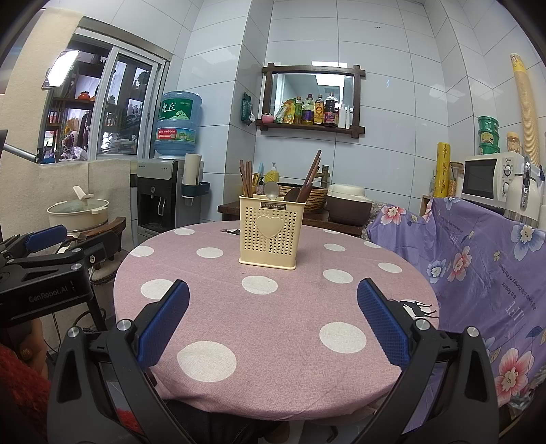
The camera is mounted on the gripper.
depth check: the round desk near x=273, y=318 beyond the dark wooden spoon near x=292, y=194? (yes/no) No.
The yellow holder near x=267, y=234 — depth? (Unit: cm) 46.2
Taking depth into account, what's the distance between the dark wooden spoon near x=292, y=194 and the yellow holder near x=267, y=234? (Unit: cm) 11.3
farther from camera: the point at x=141, y=327 than the metal spoon near x=272, y=190? (yes/no) No.
Estimate how far from the lens the point at x=127, y=163 is. (Unit: cm) 100.9
Compare the depth of the point at x=273, y=68 and the point at x=305, y=327; which is closer to the camera? point at x=305, y=327
